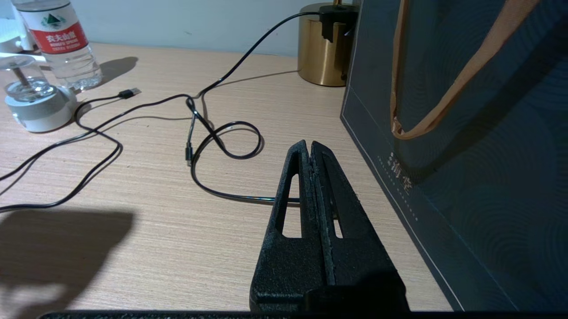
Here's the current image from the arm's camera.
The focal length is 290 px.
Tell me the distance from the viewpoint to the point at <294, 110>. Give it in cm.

around 42.0 centimeters

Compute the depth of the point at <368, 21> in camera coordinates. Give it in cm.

around 28.7 centimeters

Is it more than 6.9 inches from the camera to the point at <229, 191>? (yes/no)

yes

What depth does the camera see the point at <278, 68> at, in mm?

around 522 millimeters

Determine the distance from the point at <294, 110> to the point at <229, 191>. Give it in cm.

around 17.4 centimeters

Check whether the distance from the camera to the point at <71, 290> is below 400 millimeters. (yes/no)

yes

